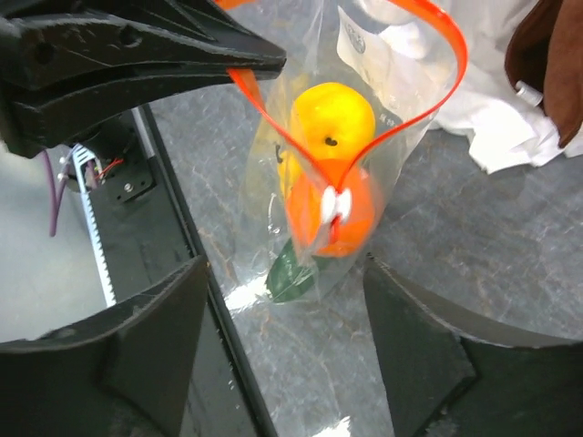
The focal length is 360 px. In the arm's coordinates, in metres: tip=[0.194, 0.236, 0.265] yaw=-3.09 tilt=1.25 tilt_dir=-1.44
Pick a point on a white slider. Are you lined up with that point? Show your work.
White slider: at (332, 205)
Where the gripper would land if it went straight down: (345, 322)
Offset right in the image ≈ 0.022 m (measured in the arm's xy plane; from this camera angle, the point appears left of the landing spot)
Offset up in the image ≈ 0.022 m
Image right, in the arm's axes = (cos(yaw), sin(yaw)) = (cos(-3.09), sin(-3.09)) = (-0.999, -0.052)
Image up, in the arm's axes = (-sin(yaw), cos(yaw)) = (0.052, -0.999)
Move = offset right · image right + offset up · image up = 0.022 · (-0.999, -0.052) + 0.022 · (0.052, -0.999) = (-0.021, -0.023) m
Goal = tip + move = (0.194, 0.236) + (-0.021, -0.023) = (0.173, 0.213) m
Distance to move = √((-0.021)² + (-0.023)²) = 0.031 m
Lined up (within 0.02 m)? 0.031 ≥ 0.02, so no
